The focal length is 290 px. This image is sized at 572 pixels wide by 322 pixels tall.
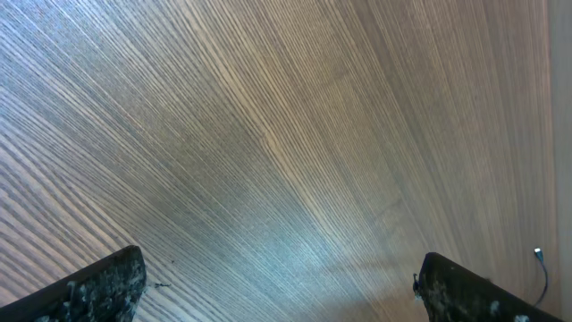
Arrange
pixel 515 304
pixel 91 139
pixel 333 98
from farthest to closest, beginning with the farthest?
pixel 333 98
pixel 91 139
pixel 515 304

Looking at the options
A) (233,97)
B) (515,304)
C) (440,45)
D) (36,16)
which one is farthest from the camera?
(440,45)

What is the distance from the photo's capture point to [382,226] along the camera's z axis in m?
0.34

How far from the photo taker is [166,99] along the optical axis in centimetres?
20.0

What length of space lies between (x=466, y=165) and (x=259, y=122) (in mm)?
292

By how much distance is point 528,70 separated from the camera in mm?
368

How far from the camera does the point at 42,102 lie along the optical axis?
0.17 meters

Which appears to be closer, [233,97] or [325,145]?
[233,97]

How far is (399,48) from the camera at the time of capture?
273mm

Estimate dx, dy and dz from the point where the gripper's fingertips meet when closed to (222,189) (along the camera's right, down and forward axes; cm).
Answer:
(-5.2, -1.1, 14.2)

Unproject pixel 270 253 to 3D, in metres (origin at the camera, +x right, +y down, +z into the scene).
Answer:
(-0.016, 0.088, 0.277)

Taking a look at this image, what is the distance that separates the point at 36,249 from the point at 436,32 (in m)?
0.38

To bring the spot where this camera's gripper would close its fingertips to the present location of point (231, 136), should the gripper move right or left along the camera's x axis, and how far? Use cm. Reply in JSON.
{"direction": "left", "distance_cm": 4.3}

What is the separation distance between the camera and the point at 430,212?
1.203 feet

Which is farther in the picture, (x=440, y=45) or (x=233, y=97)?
(x=440, y=45)

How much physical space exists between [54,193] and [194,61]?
5.00 inches

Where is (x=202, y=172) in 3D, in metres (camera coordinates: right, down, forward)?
(-0.066, 0.008, 0.226)

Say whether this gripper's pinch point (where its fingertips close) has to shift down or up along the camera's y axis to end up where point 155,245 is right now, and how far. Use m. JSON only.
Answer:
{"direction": "down", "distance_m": 0.032}

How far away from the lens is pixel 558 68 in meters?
0.38

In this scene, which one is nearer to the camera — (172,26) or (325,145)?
(172,26)

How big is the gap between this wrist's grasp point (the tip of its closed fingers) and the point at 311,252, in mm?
214

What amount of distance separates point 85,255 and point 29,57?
0.13 metres

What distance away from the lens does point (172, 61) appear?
195 mm

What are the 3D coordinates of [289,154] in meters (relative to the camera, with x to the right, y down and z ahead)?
(0.002, -0.007, 0.254)

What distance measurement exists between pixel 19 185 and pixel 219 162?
0.12 meters

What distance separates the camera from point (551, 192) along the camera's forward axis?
0.50 meters
